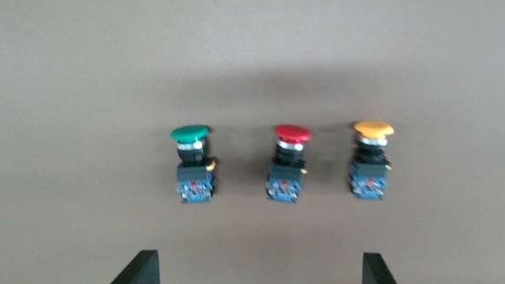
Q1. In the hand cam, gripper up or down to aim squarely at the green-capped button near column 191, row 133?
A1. Up.

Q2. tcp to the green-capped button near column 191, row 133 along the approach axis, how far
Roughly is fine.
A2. 197 millimeters.

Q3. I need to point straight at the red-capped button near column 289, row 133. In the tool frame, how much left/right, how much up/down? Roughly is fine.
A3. 15 millimeters to the right, 38 millimeters up.

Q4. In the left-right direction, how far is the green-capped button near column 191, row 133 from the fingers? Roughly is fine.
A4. 85 millimeters to the left.

